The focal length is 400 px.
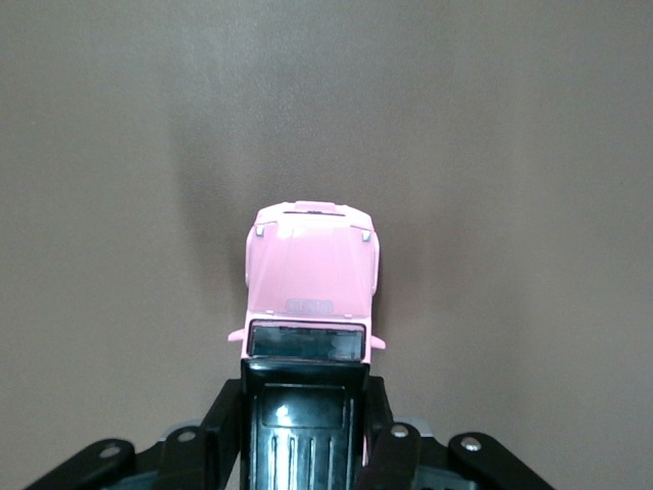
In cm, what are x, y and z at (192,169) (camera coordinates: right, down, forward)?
(-5.8, -3.4, 16.6)

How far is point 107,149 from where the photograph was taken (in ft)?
0.542

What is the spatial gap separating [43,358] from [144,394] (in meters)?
0.048

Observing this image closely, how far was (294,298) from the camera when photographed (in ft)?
0.461

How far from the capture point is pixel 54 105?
16.2cm

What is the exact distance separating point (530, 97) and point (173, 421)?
212mm

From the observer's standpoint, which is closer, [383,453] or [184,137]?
[383,453]

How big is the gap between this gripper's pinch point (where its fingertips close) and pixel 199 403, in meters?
0.054

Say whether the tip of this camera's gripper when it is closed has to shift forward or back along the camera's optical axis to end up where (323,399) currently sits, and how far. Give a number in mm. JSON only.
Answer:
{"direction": "back", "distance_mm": 33}

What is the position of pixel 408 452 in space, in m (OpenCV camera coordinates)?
(0.021, 0.054, 0.105)

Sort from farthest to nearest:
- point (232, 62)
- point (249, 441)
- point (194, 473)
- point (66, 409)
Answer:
point (66, 409)
point (232, 62)
point (249, 441)
point (194, 473)

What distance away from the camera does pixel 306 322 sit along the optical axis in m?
0.138

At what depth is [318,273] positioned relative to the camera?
0.461 feet

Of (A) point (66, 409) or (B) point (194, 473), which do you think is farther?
(A) point (66, 409)

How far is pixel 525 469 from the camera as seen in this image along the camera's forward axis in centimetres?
9.7

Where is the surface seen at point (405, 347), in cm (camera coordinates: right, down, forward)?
(3.4, 4.4, 17.8)

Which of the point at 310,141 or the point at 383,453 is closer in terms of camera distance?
the point at 383,453

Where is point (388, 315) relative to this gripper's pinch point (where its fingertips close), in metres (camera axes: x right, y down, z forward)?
(0.036, -0.033, 0.012)

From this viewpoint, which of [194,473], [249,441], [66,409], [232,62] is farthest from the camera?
[66,409]

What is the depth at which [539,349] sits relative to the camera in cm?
17.8

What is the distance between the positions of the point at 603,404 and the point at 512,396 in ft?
0.141

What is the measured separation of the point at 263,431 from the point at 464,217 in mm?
116

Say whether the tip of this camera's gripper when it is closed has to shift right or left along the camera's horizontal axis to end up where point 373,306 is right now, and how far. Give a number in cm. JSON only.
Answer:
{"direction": "right", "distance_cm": 3.0}

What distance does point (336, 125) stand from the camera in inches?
6.45

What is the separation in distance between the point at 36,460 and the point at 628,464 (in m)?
0.279

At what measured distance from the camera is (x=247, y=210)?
0.169 m
